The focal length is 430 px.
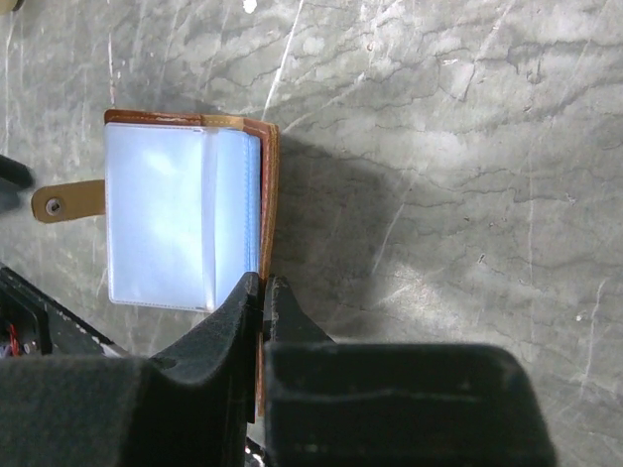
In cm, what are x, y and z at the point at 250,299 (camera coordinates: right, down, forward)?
(-1.7, 1.8, 11.5)

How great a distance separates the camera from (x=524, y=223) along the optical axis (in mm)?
139

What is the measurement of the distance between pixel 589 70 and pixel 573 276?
5.9 centimetres

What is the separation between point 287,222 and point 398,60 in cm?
8.2

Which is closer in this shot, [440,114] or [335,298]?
[440,114]

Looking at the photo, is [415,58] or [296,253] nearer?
[415,58]

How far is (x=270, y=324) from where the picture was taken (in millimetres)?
95

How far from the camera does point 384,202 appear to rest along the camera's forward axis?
0.17 m

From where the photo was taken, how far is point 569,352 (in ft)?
0.45

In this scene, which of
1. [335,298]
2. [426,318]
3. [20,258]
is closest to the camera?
[426,318]

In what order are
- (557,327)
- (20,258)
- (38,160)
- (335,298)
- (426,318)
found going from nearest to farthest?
(557,327) → (426,318) → (335,298) → (38,160) → (20,258)

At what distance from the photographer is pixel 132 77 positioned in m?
0.24

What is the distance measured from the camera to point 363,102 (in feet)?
0.53

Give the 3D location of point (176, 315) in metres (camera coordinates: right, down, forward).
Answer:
(-0.084, 0.051, 0.263)

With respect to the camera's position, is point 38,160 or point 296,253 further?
point 38,160

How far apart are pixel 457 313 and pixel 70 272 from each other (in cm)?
31.3

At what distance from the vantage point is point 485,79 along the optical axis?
0.14m

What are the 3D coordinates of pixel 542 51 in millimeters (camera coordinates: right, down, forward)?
(66, -53, 127)

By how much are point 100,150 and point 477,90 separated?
0.24 meters

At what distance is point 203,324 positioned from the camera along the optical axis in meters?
0.10

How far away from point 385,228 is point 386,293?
0.03m

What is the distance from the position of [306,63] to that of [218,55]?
0.172ft

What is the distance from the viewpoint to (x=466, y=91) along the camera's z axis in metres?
0.14
